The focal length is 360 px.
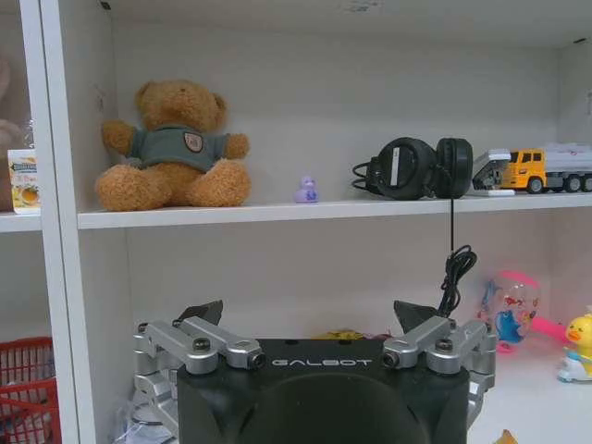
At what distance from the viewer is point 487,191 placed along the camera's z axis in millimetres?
638

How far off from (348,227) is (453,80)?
0.392 m

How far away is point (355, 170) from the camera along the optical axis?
69.6 cm

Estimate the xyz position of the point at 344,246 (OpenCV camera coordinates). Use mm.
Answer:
(110, 45, 761)

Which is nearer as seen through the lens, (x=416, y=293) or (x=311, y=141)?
(x=311, y=141)

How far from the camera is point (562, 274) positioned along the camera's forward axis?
0.849 meters

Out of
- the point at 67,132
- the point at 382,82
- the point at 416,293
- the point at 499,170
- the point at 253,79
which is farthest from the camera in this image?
the point at 416,293

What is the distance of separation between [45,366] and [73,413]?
0.254 m

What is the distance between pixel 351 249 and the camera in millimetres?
765

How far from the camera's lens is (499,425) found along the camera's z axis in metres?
0.558

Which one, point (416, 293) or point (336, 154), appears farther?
point (416, 293)

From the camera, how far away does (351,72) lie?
72.7cm

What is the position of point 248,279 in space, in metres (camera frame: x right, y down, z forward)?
(-0.087, 0.110, 0.725)

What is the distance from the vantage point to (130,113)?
64.5cm

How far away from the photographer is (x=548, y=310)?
34.97 inches

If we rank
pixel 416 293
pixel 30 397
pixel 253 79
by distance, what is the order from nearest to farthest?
pixel 30 397 < pixel 253 79 < pixel 416 293

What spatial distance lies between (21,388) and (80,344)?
0.129 m

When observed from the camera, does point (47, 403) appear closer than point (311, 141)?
Yes

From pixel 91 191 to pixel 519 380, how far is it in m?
0.800

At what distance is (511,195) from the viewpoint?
0.604 metres

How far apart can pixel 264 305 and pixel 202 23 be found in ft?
1.778

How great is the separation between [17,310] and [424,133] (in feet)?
2.812

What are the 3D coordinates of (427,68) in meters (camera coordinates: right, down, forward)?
(0.287, -0.329, 0.761)
